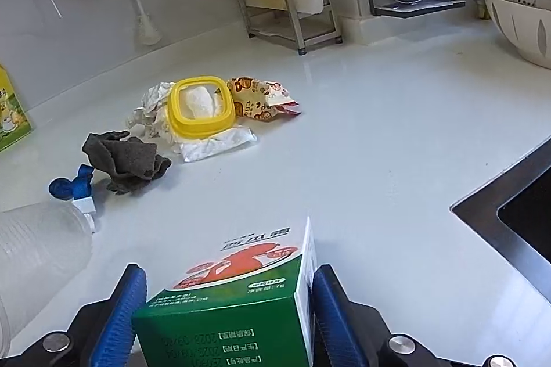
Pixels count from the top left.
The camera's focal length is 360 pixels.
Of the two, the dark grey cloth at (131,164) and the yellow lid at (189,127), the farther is the yellow lid.
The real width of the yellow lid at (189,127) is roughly 68 mm.
